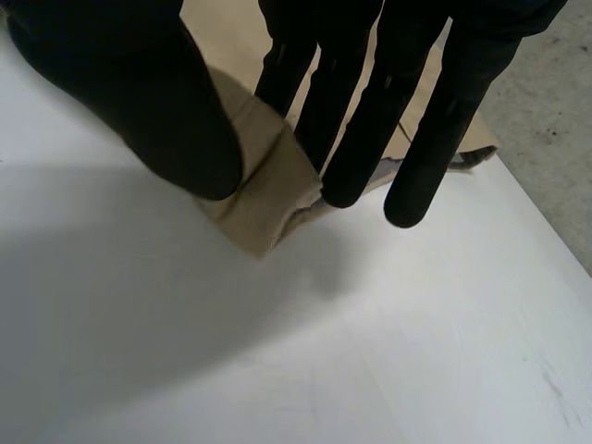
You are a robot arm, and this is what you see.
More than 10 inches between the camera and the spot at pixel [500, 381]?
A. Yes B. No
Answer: B.
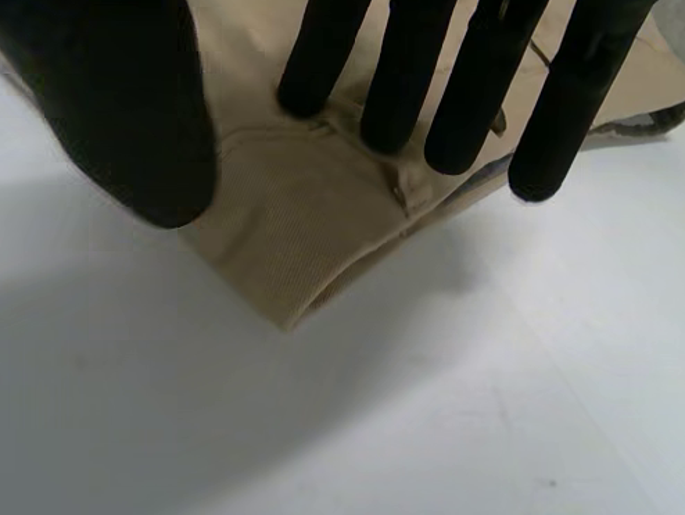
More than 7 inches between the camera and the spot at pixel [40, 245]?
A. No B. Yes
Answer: A.
